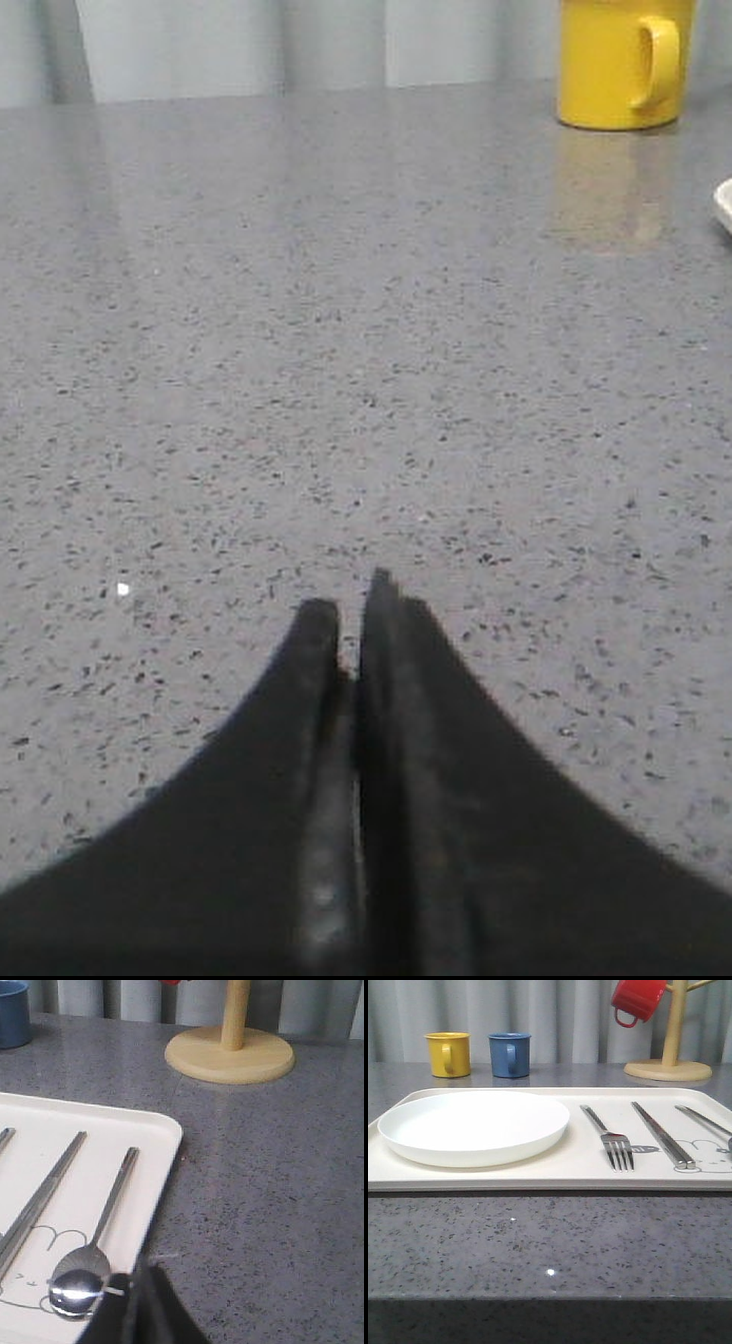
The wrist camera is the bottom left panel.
Find the distance between the tray at x=143, y=1204 and the camera. A rough figure will do.
38 cm
The tray at x=143, y=1204 from pixel x=235, y=1311, distance? A rough figure will do.
11 cm
If you stretched a string from pixel x=61, y=1226 straight to pixel x=255, y=1002, how long would it be? A rough figure will do.
47 cm
How far are pixel x=89, y=1072 and pixel x=275, y=1035 from each other? A rough figure will do.
24 cm
How much more distant from the viewpoint is pixel x=255, y=1002 than pixel x=61, y=1226? A rough figure will do.
35 cm
Report the point-to-point distance between pixel x=306, y=1327 and pixel x=60, y=1126. A rough figure will do.
28 cm
Which is nearest the camera out of pixel x=275, y=1035 and pixel x=306, y=1327?
Pixel x=306, y=1327
Is the camera closer to pixel x=235, y=1311 than to pixel x=89, y=1072? Return a boolean.
True
